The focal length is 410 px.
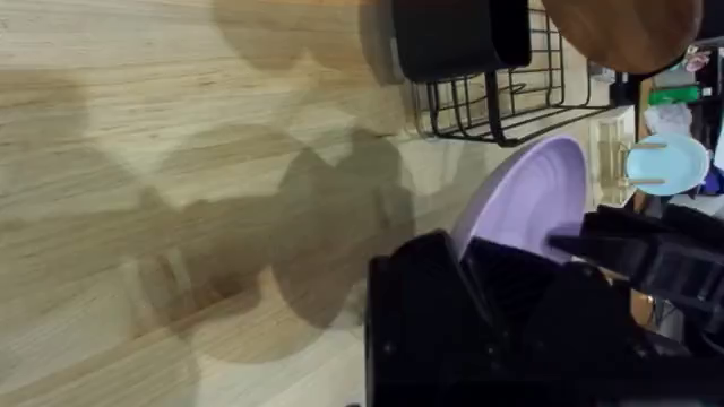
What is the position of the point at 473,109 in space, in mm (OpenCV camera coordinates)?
(142, -122, 508)

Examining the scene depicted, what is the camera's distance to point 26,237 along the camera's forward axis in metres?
0.21

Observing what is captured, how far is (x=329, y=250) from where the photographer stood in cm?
35.5

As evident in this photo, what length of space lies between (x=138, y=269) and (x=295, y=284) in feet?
0.39

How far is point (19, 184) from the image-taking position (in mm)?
208

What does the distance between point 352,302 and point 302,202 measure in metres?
0.11

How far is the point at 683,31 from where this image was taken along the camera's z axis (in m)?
0.21

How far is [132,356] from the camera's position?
0.818 ft

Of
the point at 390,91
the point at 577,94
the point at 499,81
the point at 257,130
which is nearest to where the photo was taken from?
the point at 257,130

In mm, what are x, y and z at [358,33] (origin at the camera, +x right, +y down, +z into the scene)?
(0, -155, 366)

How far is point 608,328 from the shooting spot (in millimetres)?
128

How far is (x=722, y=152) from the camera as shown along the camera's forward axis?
1.07 meters

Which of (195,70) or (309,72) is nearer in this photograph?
(195,70)

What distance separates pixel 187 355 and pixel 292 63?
223 millimetres

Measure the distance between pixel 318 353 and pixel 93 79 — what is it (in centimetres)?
25.8

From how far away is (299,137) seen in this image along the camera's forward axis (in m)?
0.33

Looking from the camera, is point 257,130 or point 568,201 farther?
point 257,130
